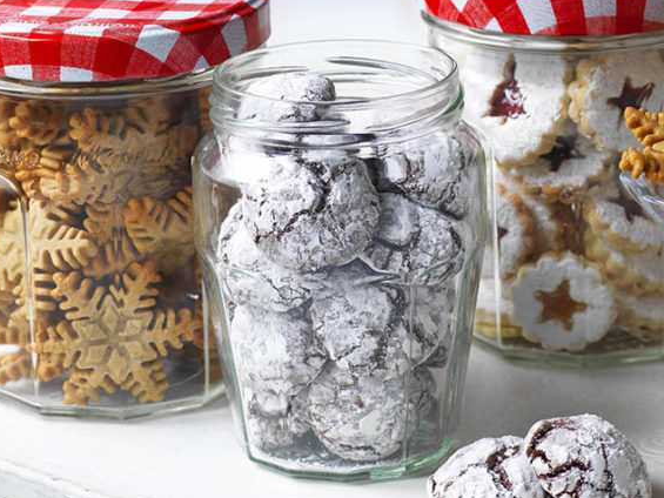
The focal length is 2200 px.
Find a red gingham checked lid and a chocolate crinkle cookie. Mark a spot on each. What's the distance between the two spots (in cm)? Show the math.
Red gingham checked lid: pixel (99, 18), depth ≈ 56.9 cm
Chocolate crinkle cookie: pixel (312, 212), depth ≈ 52.2 cm
Difference across the image ≈ 7.5 cm
Depth difference = 56.9 − 52.2 = 4.7 cm
Distance = √(difference across the image² + depth difference²) = √(7.5² + 4.7²) = 8.9 cm
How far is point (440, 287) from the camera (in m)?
0.547
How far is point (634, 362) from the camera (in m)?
0.619
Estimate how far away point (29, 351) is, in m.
0.595
